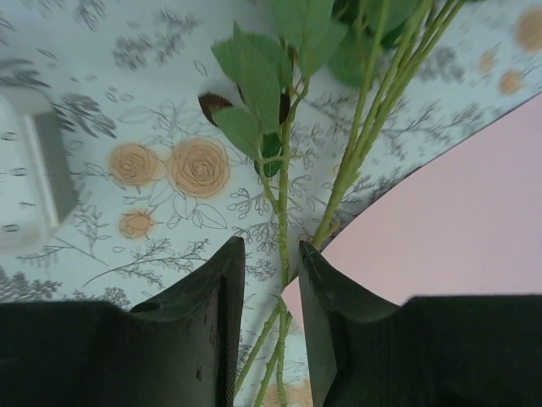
the green stems @ (284, 213) camera distance = 221 mm
point (473, 300) camera distance = 34 mm
the white block @ (34, 170) camera distance = 163 mm
point (169, 252) camera distance = 227 mm
point (434, 146) camera distance = 246 mm
point (52, 69) camera distance = 186 mm
nearer the camera, point (25, 52) or point (433, 337) = Point (433, 337)
measured depth of point (351, 122) = 228 mm
